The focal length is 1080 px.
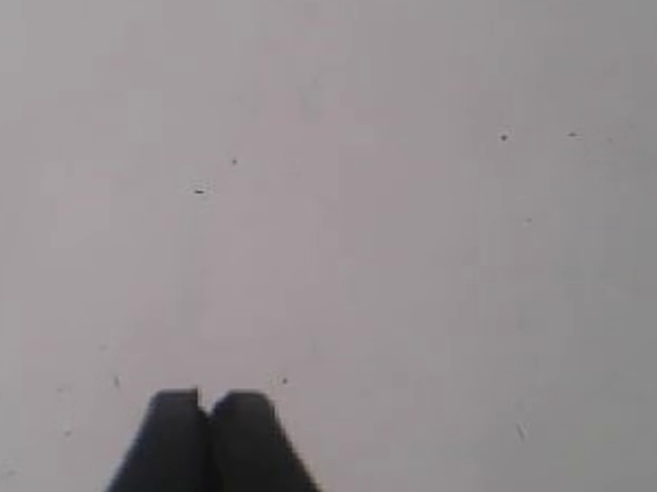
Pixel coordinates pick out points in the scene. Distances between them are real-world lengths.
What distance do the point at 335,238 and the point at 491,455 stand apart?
77mm

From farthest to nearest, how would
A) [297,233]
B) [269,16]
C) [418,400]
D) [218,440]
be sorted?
[269,16] → [297,233] → [418,400] → [218,440]

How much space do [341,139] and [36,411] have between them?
12.2cm

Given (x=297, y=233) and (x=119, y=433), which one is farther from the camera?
(x=297, y=233)

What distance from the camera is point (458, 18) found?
362 mm

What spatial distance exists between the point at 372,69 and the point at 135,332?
122 mm

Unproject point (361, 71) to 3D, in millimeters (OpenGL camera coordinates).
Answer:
(11, 56, -349)

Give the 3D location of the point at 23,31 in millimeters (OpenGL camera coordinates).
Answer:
(-113, 79, -387)

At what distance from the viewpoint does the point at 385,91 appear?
1.119ft

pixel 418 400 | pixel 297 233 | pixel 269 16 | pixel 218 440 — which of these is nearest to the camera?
pixel 218 440

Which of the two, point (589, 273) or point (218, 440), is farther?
point (589, 273)

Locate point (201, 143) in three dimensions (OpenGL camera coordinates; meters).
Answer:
(-0.039, 0.032, -0.334)

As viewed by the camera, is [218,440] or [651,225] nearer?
[218,440]

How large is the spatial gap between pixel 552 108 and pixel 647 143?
0.029 meters

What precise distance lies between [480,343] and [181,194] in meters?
0.100

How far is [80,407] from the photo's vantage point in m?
0.271

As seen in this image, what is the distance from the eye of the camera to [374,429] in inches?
10.21

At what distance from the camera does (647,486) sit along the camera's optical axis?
245 mm

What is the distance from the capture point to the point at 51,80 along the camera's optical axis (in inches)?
14.37

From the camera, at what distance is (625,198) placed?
0.301 m

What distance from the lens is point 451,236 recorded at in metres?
0.298

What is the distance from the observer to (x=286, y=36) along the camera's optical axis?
1.202 ft

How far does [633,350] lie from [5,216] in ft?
0.591
